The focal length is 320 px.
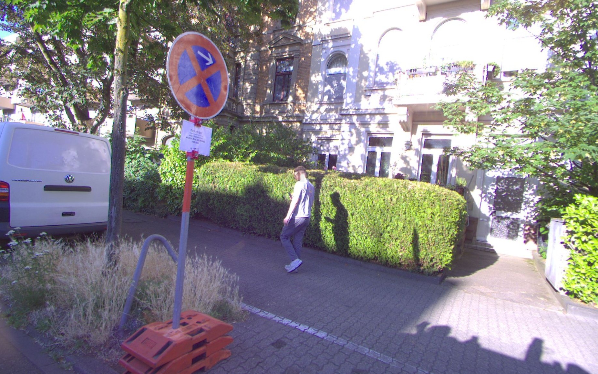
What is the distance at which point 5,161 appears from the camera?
4433mm

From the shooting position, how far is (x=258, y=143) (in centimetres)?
1141

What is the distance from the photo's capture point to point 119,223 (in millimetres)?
3729

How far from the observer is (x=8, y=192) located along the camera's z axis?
439 centimetres

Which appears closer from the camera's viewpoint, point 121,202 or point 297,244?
point 121,202

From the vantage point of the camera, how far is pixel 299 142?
14302 millimetres

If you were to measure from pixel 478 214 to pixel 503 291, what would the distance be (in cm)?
557

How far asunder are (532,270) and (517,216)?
2753 millimetres

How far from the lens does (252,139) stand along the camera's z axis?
36.0ft

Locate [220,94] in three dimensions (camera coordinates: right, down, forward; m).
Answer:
(-0.63, -0.70, 2.56)

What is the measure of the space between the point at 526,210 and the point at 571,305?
21.0ft

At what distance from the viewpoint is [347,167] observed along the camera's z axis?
13241 mm

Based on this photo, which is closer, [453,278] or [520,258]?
[453,278]

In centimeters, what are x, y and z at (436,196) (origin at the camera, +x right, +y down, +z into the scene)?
(245, 15, 567)

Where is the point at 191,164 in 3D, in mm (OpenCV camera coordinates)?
(-3096, -623, 9190)

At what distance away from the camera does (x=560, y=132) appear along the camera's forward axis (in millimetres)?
4678

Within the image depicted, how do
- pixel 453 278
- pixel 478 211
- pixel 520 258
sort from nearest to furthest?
pixel 453 278 < pixel 520 258 < pixel 478 211

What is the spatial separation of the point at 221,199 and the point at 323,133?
8589 millimetres

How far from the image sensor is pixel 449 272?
270 inches

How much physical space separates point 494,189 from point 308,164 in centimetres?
697

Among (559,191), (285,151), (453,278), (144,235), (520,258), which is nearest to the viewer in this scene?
(453,278)

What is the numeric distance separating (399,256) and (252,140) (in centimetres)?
698

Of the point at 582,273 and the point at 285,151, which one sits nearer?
the point at 582,273
